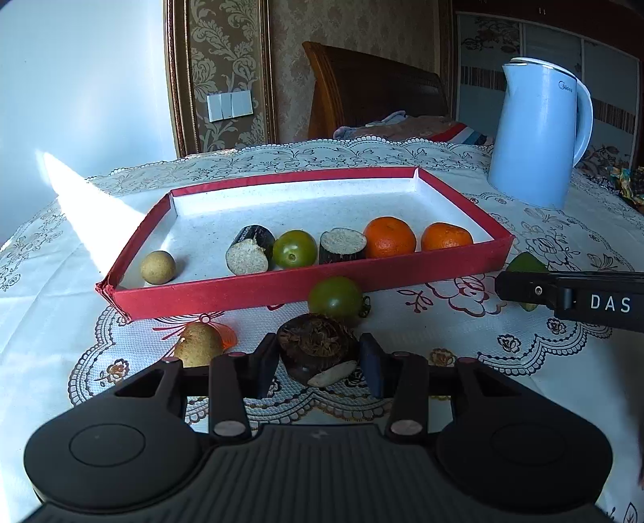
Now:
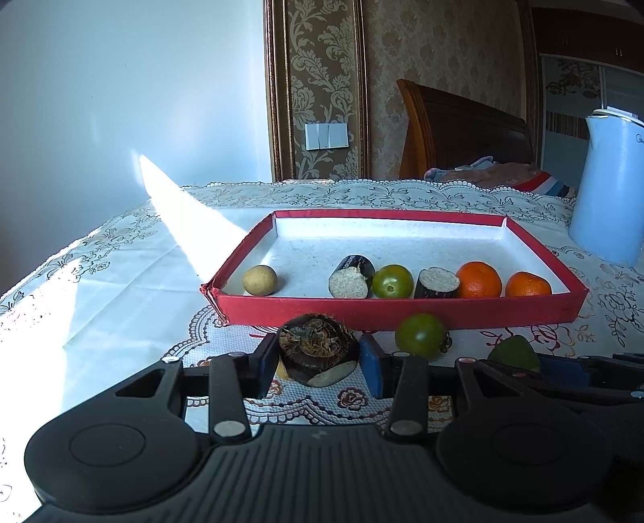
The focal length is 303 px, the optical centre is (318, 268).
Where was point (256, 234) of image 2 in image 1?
[153, 217]
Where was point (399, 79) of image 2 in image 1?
[304, 42]
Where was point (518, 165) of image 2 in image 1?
[432, 118]
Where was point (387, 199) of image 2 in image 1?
[292, 162]
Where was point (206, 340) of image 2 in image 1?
[112, 342]
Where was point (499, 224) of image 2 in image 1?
[411, 175]
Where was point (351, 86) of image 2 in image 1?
[254, 53]
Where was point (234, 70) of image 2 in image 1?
[133, 50]
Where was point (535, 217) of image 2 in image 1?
[450, 165]
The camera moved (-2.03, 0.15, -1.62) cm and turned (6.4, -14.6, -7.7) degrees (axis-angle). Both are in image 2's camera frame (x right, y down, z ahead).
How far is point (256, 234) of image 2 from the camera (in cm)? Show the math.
Same point in image 1: (153, 217)
Lens distortion: too large to triangulate
Depth ≈ 32.8 cm
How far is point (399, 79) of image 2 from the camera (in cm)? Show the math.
Same point in image 1: (304, 42)
Lens distortion: too large to triangulate
Depth ≈ 109.9 cm
